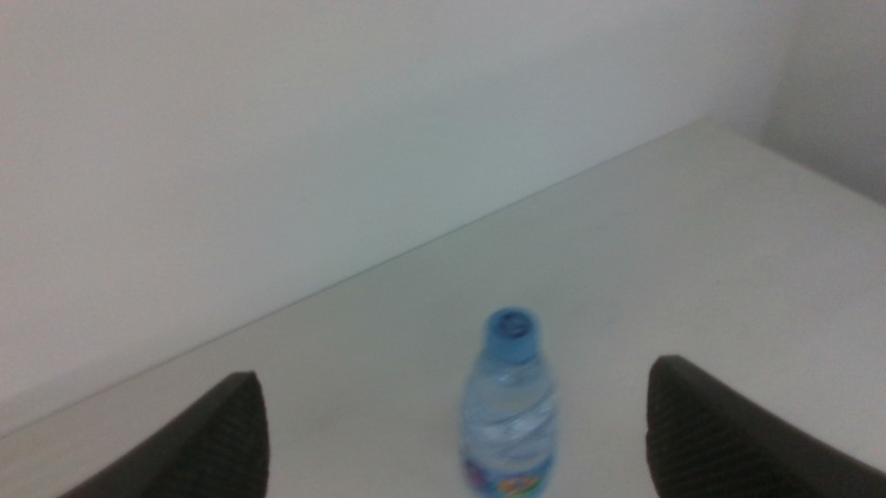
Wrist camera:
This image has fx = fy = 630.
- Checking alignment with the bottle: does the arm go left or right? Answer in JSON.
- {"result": "right"}
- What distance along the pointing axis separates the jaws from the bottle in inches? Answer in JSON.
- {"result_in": 8.2}
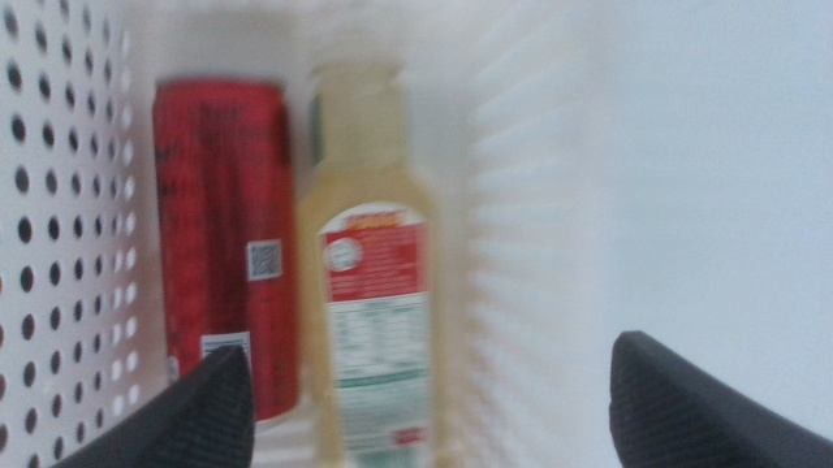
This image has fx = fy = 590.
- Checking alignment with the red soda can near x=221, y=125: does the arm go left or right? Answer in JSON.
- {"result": "left"}
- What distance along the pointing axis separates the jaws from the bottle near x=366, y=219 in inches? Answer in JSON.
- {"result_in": 5.0}
